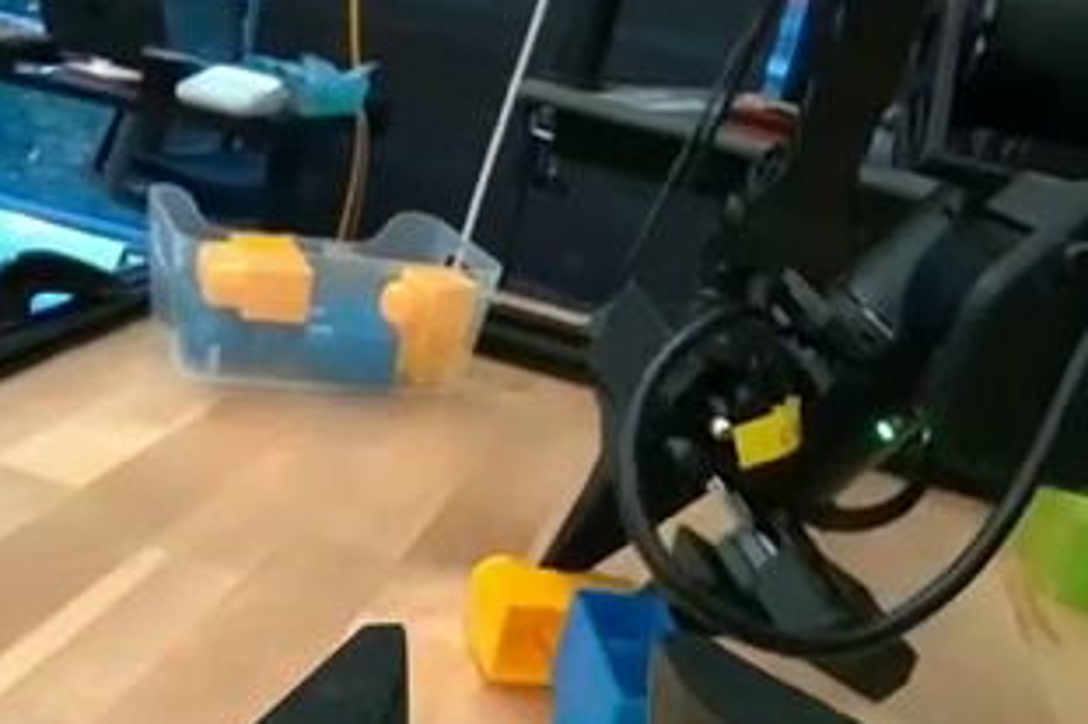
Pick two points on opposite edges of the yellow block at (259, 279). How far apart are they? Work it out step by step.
True size ≈ 6.1 cm
Edges: (201, 279), (313, 279)
Size in the image = 313 − 201 = 112 px
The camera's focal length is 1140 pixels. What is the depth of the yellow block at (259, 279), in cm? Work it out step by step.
Depth = focal length × true size ÷ size in the image = 1140 × 6.1 ÷ 112 = 62.1 cm
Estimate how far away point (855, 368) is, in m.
0.343
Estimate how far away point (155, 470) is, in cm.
53.7
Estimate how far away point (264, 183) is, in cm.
244.7
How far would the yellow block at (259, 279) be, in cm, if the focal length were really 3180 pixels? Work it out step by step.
Depth = focal length × true size ÷ size in the image = 3180 × 6.1 ÷ 112 = 173.2 cm
